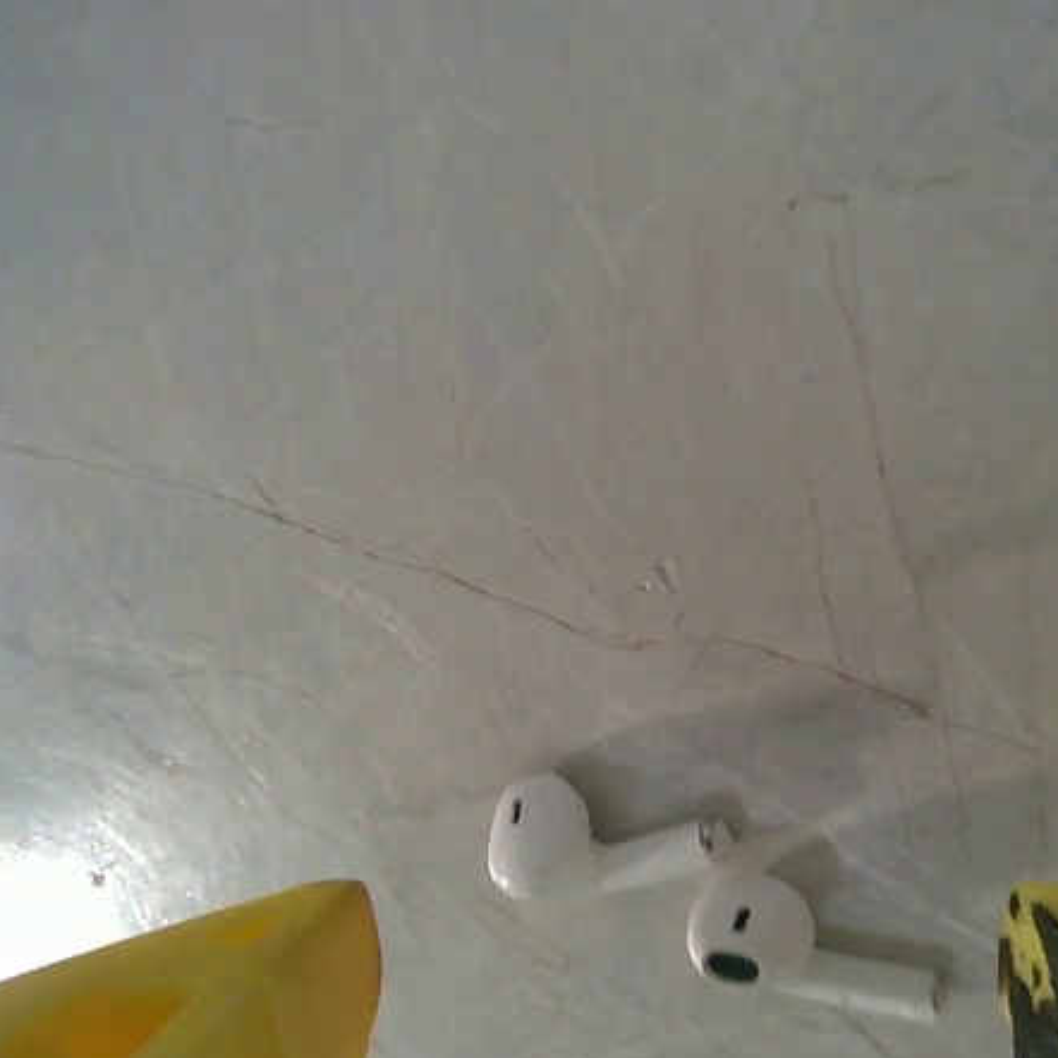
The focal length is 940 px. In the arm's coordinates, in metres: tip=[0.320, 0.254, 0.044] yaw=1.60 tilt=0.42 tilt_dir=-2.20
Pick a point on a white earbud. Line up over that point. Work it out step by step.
White earbud: pixel (750, 932)
Where the gripper would land: (767, 803)
Offset right in the picture ~ 0.001 m
Offset up in the picture ~ -0.012 m
Picture right, in the arm's axes = (cos(yaw), sin(yaw)) = (cos(1.60), sin(1.60)) = (-0.029, 1.000)
Picture up, in the arm's axes = (-sin(yaw), cos(yaw)) = (-1.000, -0.029)
Move = offset right * picture right + offset up * picture up = 0.001 * (-0.029, 1.000) + (-0.012) * (-1.000, -0.029) = (0.012, 0.001) m
New position = tip + move = (0.320, 0.254) + (0.012, 0.001) = (0.332, 0.255) m
Length of the move = sqrt(0.012**2 + 0.001**2) = 0.012 m
Lined up before moving (within 0.02 m)? 0.012 < 0.02, so yes
